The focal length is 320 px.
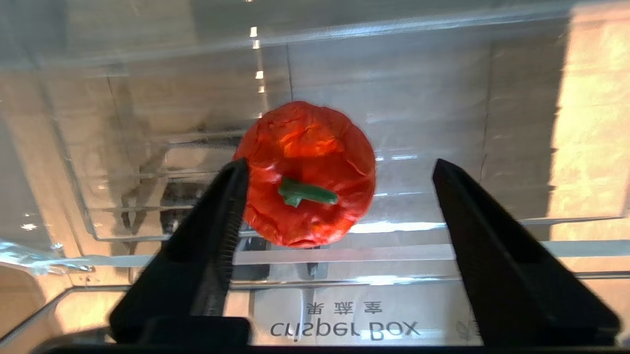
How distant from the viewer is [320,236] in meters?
0.159

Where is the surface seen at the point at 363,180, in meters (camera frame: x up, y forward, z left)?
(-0.003, 0.157, -0.023)

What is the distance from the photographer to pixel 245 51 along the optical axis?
247mm

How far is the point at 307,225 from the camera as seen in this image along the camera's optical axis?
15.8cm

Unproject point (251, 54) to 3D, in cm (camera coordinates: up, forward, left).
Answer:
(9.1, 24.7, 5.0)

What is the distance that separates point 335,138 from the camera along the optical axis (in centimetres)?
15.4

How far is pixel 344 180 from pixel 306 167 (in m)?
0.019

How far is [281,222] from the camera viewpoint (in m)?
0.158

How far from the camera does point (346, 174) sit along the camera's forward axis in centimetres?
15.6

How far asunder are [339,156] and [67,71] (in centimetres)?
24.7

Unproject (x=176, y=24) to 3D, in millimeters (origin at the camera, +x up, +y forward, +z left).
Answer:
(112, 243, 106)

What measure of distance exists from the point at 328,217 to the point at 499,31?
0.613ft

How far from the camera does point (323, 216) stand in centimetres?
15.8

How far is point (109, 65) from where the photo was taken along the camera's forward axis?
255 mm

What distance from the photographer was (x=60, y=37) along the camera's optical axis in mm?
251
